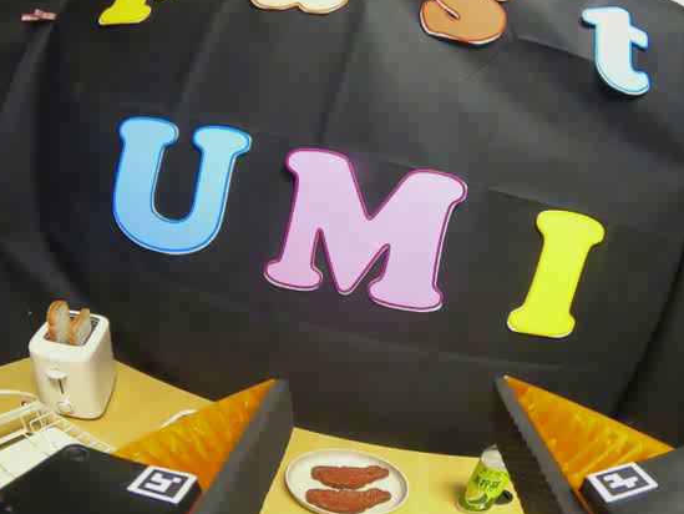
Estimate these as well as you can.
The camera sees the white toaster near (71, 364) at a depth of 549 mm.
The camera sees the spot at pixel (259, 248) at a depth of 803 mm.
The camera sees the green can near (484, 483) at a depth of 488 mm.
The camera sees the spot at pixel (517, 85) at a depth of 720 mm.
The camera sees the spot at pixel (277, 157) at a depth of 777 mm.
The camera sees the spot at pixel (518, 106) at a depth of 726 mm.
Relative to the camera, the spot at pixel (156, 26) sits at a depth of 759 mm.
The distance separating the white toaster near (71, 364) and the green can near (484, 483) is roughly 671 mm.
